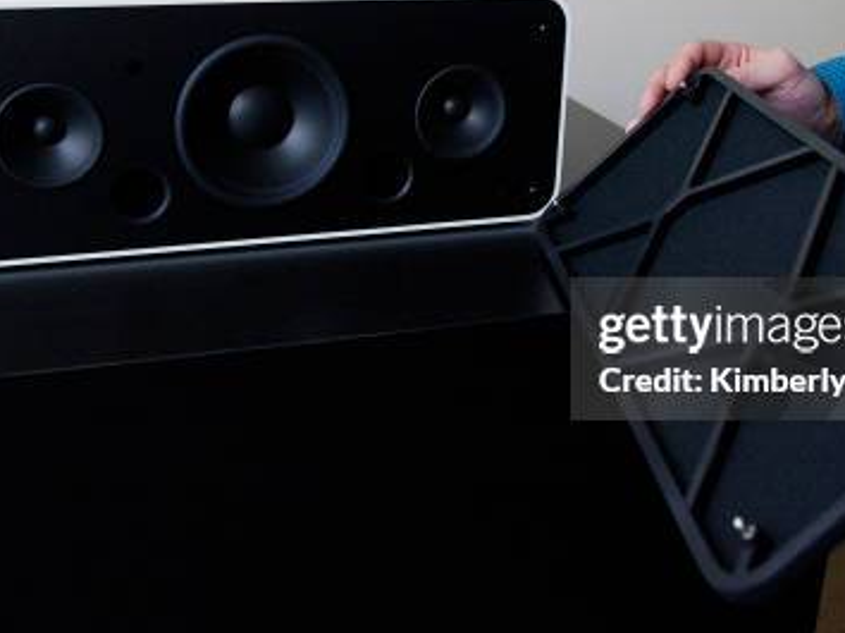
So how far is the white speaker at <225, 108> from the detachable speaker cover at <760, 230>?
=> 0.353 meters
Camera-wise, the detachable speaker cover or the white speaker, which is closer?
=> the detachable speaker cover
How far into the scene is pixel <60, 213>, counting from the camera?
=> 0.896 meters
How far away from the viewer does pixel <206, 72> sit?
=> 0.893 meters
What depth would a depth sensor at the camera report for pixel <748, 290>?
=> 0.752 meters
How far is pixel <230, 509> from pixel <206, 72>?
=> 0.267 meters
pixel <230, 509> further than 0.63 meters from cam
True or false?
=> true
